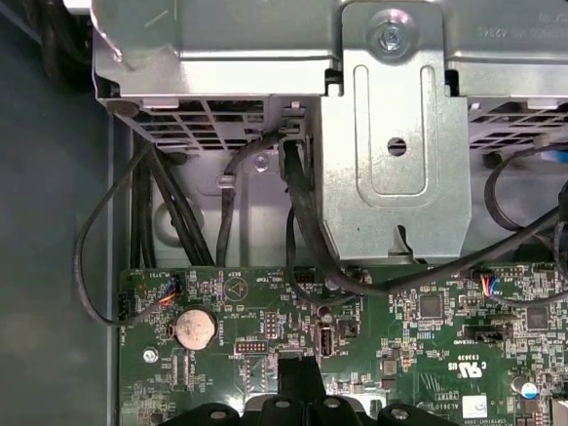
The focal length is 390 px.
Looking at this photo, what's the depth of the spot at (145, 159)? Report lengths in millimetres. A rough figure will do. 205
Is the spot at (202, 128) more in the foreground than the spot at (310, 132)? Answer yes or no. no
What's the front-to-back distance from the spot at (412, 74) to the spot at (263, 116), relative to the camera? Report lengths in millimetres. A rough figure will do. 24
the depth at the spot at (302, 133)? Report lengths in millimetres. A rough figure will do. 151
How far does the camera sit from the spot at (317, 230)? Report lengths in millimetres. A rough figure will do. 131
